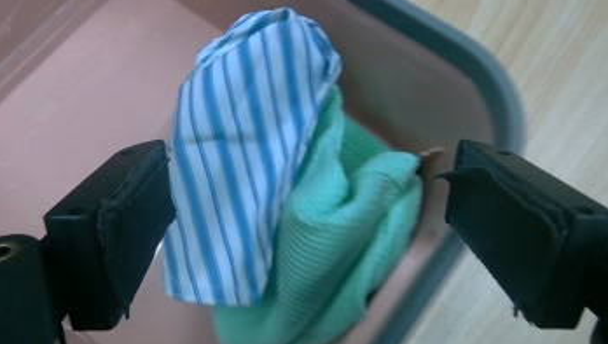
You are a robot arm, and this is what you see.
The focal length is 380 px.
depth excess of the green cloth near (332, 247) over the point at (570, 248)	7.2cm
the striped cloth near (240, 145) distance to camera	14.9cm
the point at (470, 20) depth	23.4cm
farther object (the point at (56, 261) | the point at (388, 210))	The point at (388, 210)
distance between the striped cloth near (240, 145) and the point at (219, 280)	5.4cm
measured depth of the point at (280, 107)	15.0cm
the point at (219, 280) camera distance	14.8cm
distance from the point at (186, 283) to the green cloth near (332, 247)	6.1cm
